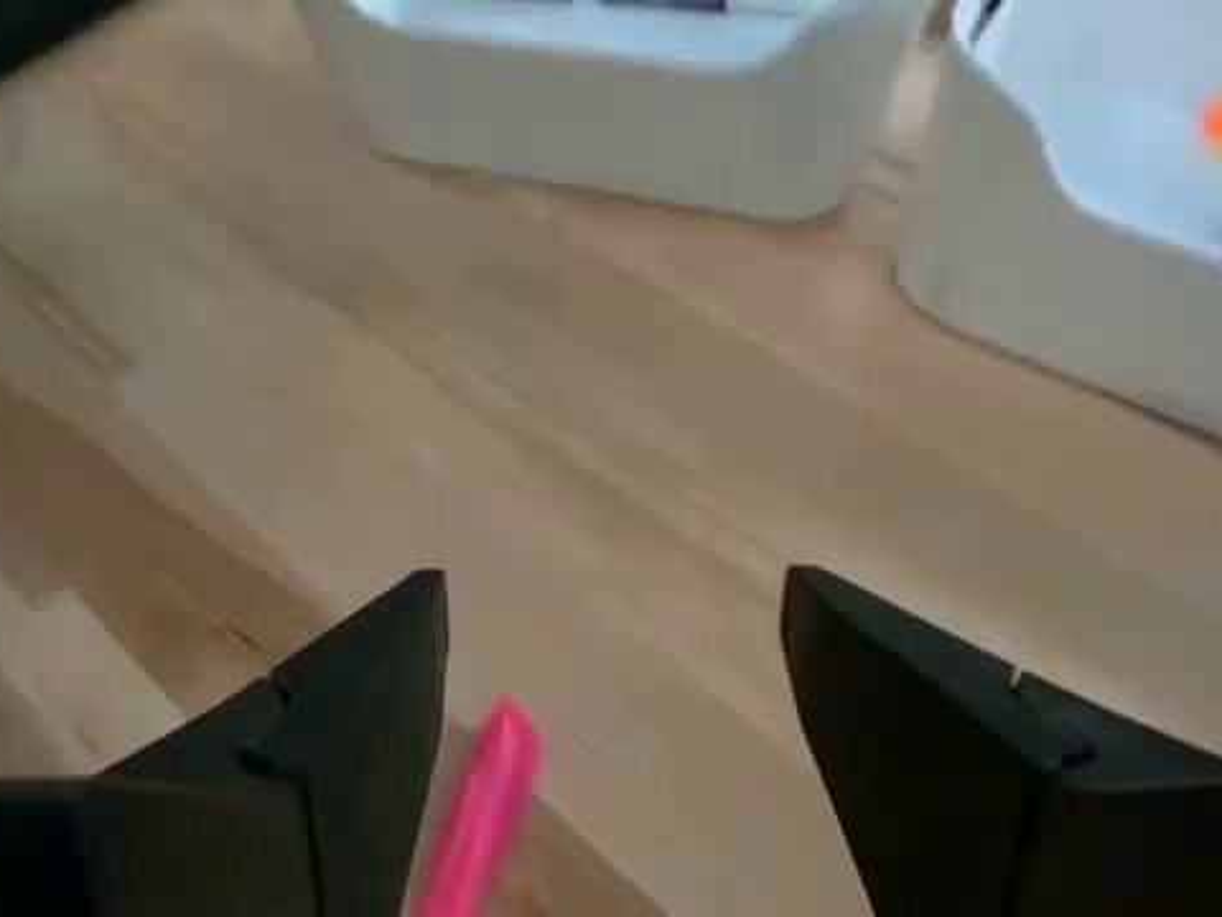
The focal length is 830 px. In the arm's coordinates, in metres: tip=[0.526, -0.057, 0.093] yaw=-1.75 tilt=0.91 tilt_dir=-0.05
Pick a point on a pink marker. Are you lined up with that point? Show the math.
Pink marker: at (507, 755)
Spot straight below the gripper: (656, 754)
Offset right in the picture ≈ -0.033 m
Offset up in the picture ≈ -0.002 m
Picture right, in the arm's axes = (cos(yaw), sin(yaw)) = (cos(-1.75), sin(-1.75)) = (-0.178, -0.984)
Picture up, in the arm's axes = (-sin(yaw), cos(yaw)) = (0.984, -0.178)
Move = offset right * picture right + offset up * picture up = -0.033 * (-0.178, -0.984) + (-0.002) * (0.984, -0.178) = (0.004, 0.033) m
New position = tip + move = (0.526, -0.057) + (0.004, 0.033) = (0.530, -0.024) m
Distance to move = sqrt(0.004^2 + 0.033^2) = 0.033 m
Lined up (within 0.02 m)? 0.033 >= 0.02, so no
